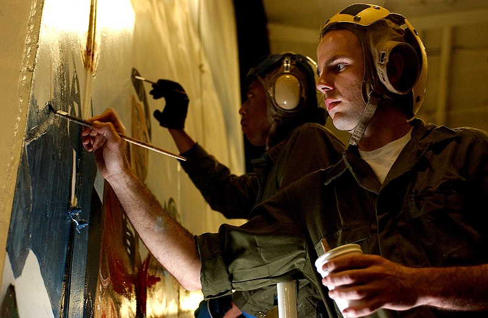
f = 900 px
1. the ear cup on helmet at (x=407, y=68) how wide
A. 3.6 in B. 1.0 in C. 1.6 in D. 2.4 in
A
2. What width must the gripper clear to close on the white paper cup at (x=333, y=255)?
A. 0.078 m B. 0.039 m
A
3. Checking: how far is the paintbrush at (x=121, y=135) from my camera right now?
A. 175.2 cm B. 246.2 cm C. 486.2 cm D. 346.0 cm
A
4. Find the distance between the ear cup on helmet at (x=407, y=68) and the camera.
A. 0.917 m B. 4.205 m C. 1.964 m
C
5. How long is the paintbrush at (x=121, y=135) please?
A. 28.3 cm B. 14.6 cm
A
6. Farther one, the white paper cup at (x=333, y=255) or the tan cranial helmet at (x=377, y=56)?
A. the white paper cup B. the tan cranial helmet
B
